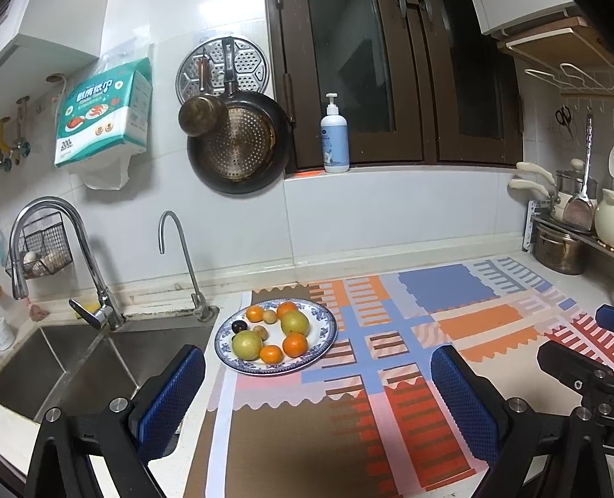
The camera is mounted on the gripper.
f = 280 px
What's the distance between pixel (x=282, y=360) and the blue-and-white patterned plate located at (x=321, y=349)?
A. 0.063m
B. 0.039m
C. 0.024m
A
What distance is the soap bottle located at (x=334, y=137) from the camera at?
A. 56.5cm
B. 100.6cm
A
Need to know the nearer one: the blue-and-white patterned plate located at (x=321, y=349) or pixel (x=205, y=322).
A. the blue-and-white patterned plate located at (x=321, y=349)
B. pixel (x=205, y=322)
A
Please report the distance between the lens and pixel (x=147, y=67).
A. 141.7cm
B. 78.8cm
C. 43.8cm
C
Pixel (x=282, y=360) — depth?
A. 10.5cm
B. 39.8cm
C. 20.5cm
B
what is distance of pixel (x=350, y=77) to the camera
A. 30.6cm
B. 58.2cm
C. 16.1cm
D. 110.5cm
B
